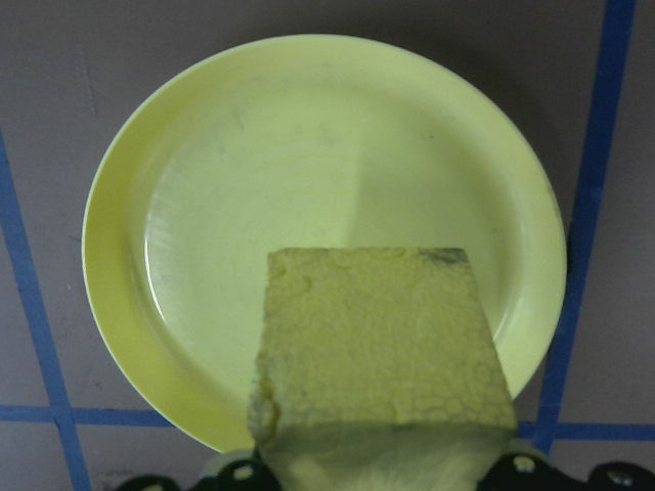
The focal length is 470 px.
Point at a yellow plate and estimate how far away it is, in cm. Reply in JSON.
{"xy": [204, 204], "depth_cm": 19.1}
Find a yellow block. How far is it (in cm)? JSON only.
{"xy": [381, 349], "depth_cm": 11.5}
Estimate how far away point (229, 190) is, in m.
0.188
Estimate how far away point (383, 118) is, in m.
0.174
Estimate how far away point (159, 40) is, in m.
0.172
